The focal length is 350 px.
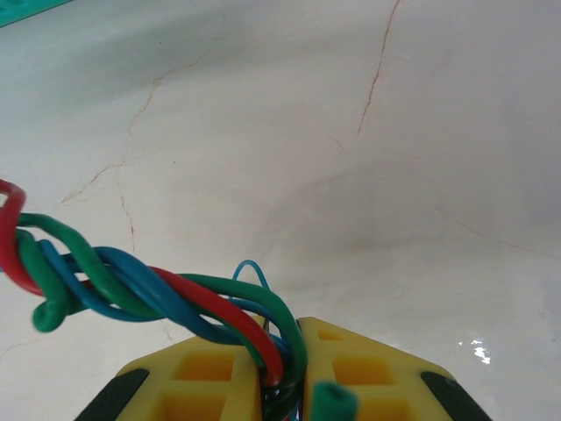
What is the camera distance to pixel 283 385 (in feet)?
0.211

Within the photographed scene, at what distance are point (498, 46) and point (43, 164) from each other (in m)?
0.228

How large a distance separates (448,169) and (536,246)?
4.8cm

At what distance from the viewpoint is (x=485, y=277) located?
0.483ft

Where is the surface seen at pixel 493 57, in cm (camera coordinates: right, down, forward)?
(9.1, -6.5, 14.4)

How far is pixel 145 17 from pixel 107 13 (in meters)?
0.022

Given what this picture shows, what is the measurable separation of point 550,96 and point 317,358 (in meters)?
0.148

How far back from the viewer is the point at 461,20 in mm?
146

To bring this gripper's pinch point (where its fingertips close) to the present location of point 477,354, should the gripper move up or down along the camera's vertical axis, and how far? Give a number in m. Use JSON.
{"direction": "down", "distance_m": 0.029}

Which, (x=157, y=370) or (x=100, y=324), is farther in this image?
(x=100, y=324)

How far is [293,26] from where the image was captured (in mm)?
159

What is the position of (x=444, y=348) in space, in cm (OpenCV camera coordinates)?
(7.3, 6.1, 15.1)

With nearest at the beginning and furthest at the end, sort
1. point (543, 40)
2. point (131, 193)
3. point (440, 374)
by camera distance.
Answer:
point (440, 374)
point (543, 40)
point (131, 193)

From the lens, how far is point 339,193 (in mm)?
157

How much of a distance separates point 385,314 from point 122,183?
144 millimetres

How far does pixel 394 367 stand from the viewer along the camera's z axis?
0.065 meters

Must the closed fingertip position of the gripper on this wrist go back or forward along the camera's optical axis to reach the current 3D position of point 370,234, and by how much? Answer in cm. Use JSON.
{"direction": "forward", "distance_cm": 6.1}

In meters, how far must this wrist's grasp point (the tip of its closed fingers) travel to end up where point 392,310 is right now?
0.079

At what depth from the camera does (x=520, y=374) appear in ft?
0.478

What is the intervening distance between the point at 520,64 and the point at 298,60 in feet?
0.307

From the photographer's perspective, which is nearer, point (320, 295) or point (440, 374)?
point (440, 374)

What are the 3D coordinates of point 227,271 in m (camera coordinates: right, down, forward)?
(-0.025, 0.030, 0.168)

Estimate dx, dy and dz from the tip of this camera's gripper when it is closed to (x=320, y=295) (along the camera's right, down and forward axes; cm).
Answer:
(1.8, 0.6, 6.6)

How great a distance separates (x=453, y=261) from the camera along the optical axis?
149 millimetres

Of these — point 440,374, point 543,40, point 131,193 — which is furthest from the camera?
point 131,193

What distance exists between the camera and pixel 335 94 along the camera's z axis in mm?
156

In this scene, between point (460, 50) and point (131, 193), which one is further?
point (131, 193)
